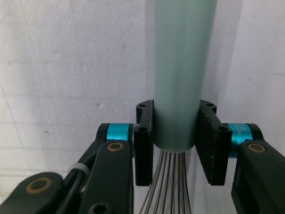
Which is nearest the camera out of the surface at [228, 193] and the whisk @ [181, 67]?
the whisk @ [181, 67]
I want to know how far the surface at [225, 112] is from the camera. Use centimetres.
11.2cm
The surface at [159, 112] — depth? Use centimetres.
8.3cm
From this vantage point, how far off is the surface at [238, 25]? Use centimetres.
9.1cm
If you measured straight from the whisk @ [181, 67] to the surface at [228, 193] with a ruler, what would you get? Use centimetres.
12.0cm
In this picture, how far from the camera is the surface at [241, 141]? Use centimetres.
6.9cm
